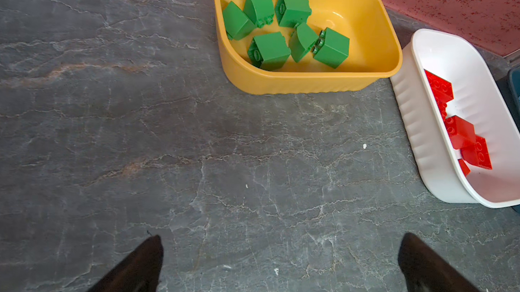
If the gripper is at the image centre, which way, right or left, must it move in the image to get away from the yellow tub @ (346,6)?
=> left
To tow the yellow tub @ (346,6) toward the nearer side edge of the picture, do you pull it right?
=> yes
